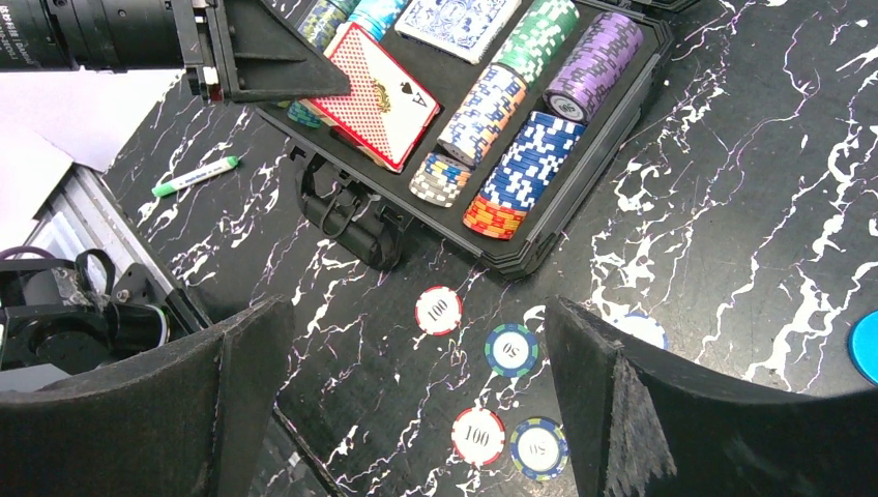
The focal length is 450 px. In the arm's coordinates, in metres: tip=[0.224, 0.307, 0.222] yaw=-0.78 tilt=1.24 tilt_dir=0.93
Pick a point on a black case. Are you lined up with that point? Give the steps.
Black case: at (370, 232)
Where the gripper would land if it went straight down: (533, 360)
Error right in the picture ≈ -0.128 m
Error up in the picture ≈ 0.114 m
Picture right, in the arm's axes = (cos(yaw), sin(yaw)) = (cos(-0.78), sin(-0.78)) = (0.711, -0.703)
Picture up, in the arm's axes = (-sin(yaw), cos(yaw)) = (0.703, 0.711)
Move = error right × picture right + error up × picture up = -0.128 × (0.711, -0.703) + 0.114 × (0.703, 0.711) = (-0.011, 0.171) m
Goal = tip + move = (0.224, 0.307) + (-0.011, 0.171) = (0.213, 0.478) m
Length of the move = √((-0.011)² + 0.171²) = 0.171 m
Lined up (within 0.02 m)? 0.171 ≥ 0.02, so no
